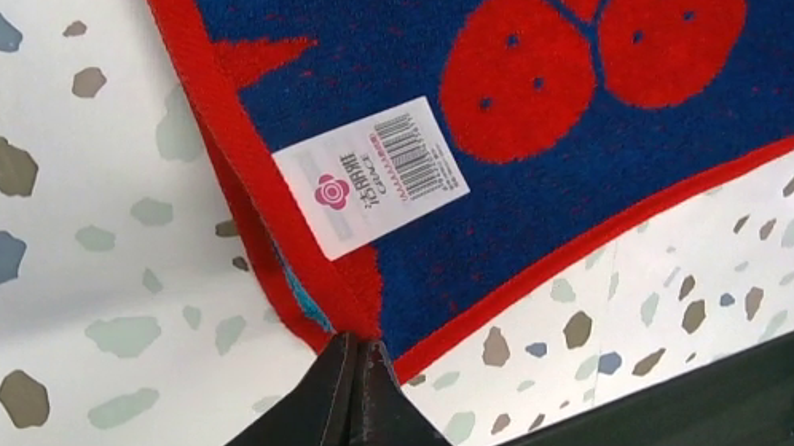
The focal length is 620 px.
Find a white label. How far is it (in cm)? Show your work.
Pixel: (375, 172)
Opposite edges: (300, 208), (443, 138)
Apparent size = sqrt((443 - 300)^2 + (208 - 138)^2) = 159 px
True size: about 4.7 cm
Distance = focal length * true size / apparent size = 620 * 4.7 / 159 = 18.3 cm
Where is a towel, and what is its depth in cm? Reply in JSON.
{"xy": [616, 32], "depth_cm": 19.8}
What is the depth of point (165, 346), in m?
0.188
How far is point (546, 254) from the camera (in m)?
0.213
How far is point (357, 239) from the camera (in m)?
0.178
